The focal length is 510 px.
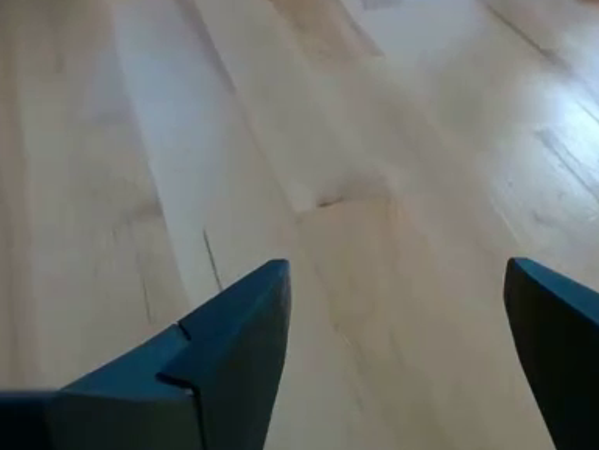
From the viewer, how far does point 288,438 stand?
0.14 m

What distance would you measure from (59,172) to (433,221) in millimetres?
146

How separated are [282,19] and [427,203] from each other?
0.502ft

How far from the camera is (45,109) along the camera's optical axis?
0.754 ft

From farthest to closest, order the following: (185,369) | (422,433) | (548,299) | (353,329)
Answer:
(353,329) > (422,433) > (548,299) > (185,369)

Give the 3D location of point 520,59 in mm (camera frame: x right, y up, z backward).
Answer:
(130, 98, -283)

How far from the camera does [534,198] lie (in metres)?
0.21

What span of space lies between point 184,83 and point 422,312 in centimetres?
15.6

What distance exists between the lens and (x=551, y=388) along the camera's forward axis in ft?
0.28

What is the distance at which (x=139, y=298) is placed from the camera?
0.565 ft

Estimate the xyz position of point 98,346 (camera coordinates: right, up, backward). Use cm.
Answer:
(-5.9, -3.6, -16.1)

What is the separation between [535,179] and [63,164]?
0.20m

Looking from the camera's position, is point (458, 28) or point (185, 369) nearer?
point (185, 369)

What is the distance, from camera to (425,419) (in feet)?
0.49

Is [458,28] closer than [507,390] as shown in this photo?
No

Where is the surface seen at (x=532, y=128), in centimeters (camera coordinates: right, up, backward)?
(11.7, 4.8, -24.1)

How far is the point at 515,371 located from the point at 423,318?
3.4 cm

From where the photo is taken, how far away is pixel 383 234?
193 mm

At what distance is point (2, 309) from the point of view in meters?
0.17

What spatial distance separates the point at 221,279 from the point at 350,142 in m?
0.09

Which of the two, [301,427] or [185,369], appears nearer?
[185,369]

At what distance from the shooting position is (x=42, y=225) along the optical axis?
0.622ft

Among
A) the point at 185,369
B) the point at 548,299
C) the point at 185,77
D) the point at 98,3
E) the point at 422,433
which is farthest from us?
the point at 98,3
